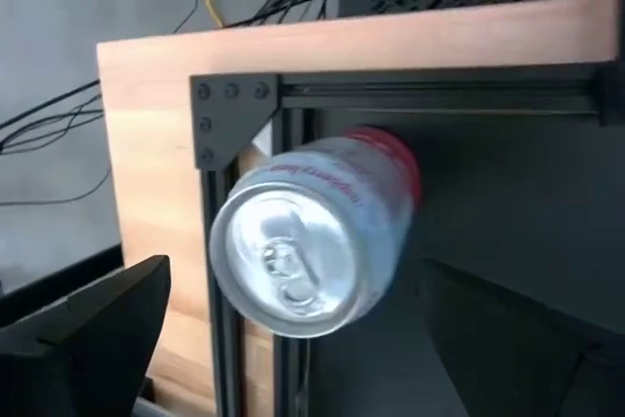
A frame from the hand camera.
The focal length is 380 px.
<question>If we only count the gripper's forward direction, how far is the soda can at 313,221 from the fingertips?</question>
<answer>0.009 m.</answer>
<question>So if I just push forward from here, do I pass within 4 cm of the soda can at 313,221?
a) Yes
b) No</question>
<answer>a</answer>
